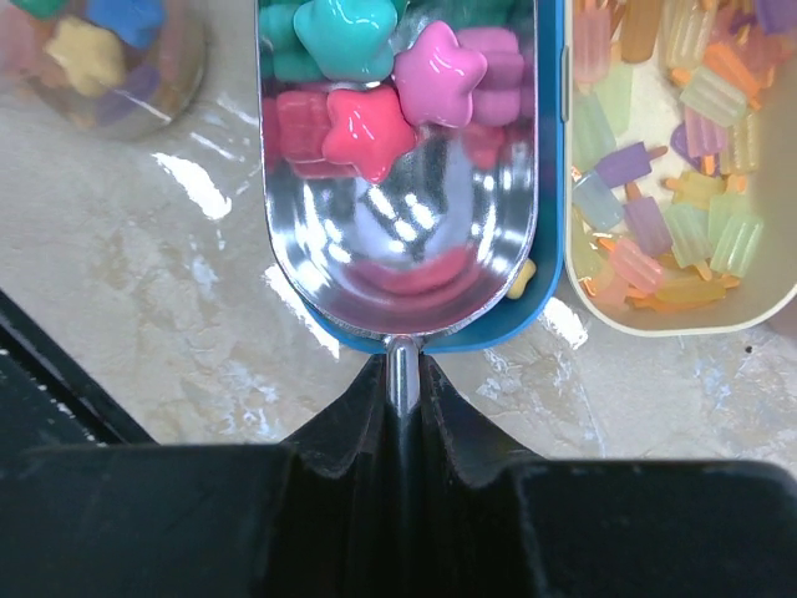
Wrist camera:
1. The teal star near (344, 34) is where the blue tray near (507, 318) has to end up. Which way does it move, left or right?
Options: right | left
left
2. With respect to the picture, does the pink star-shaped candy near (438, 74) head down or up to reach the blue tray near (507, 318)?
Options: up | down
down
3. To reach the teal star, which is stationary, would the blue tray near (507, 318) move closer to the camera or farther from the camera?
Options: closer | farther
closer
